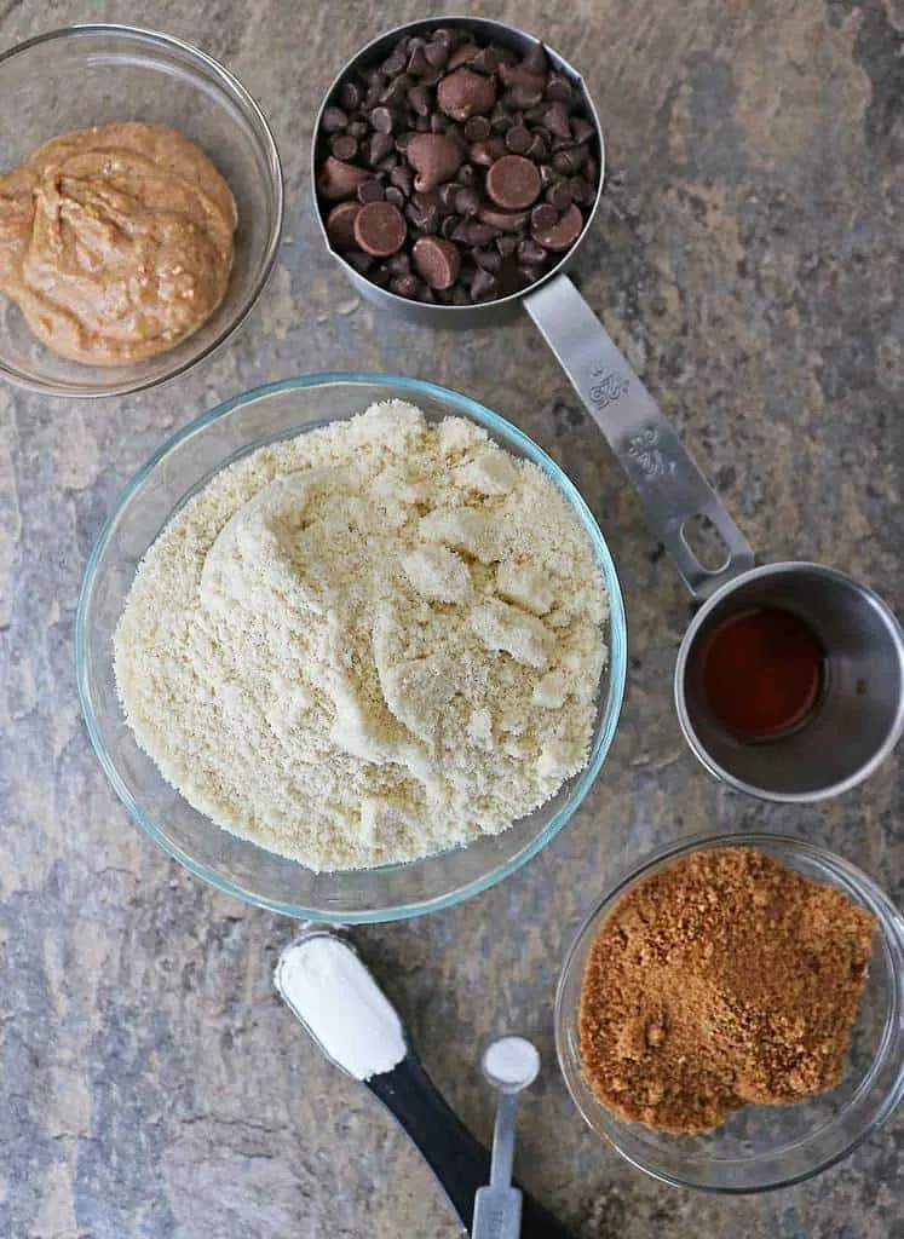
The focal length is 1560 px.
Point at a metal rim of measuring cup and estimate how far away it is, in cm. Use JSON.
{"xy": [482, 306], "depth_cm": 46.5}
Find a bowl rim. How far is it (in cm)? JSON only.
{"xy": [599, 727], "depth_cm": 46.4}
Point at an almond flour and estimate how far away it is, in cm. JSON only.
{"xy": [367, 643], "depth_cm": 42.2}
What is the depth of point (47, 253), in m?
0.460
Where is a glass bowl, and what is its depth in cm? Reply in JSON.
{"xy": [143, 772], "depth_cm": 47.7}
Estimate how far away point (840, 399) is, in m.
0.506
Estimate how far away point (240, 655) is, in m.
0.428
